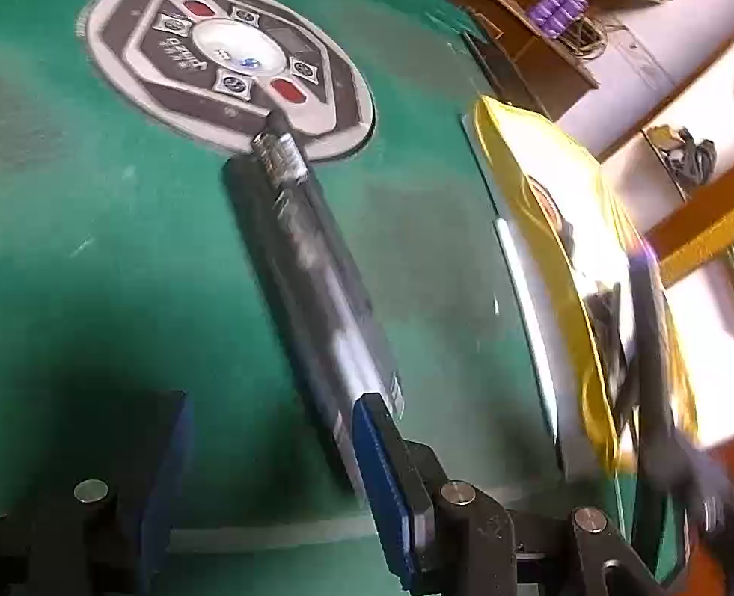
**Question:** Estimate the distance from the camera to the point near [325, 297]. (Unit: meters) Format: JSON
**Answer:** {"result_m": 0.180}

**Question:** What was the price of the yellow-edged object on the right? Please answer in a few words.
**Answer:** The photo cannot tell me.

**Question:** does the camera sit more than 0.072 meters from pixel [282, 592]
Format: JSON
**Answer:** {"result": true}

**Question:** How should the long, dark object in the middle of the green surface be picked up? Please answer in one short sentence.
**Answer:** Grip it gently across its narrow width, near the middle, and lift it slowly.

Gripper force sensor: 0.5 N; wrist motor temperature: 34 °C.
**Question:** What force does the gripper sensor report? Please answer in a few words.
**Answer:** It reports 0.5 N.

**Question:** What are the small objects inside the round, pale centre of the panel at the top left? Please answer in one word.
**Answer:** Dice

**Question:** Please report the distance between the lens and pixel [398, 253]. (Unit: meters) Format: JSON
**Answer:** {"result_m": 0.237}

